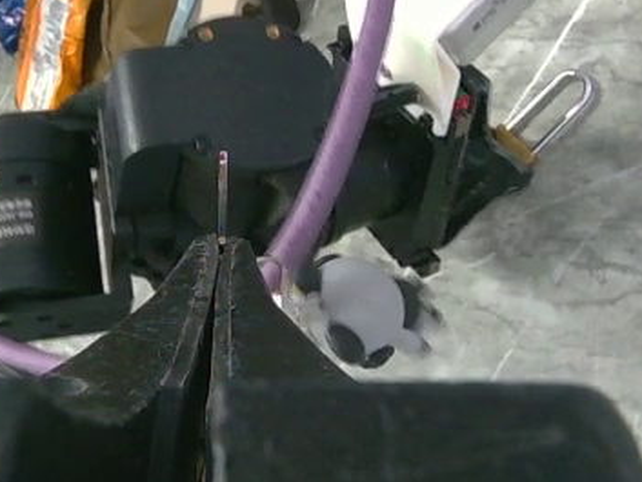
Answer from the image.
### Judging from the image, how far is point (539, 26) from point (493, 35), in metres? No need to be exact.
0.16

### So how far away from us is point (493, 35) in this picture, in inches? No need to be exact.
10

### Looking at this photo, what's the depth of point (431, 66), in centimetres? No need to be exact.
26

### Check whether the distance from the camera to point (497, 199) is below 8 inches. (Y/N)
N

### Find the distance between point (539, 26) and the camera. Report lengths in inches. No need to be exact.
16

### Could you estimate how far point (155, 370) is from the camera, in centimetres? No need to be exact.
8

